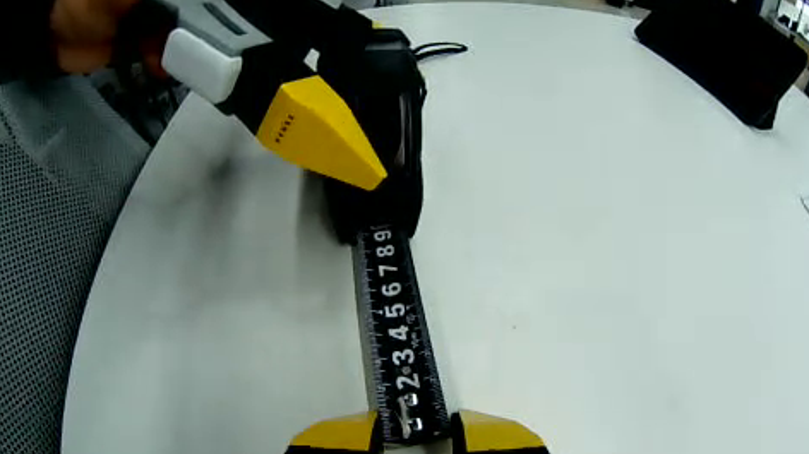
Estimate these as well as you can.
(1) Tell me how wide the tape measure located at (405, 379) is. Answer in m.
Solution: 0.023 m
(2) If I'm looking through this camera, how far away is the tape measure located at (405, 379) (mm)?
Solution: 121 mm
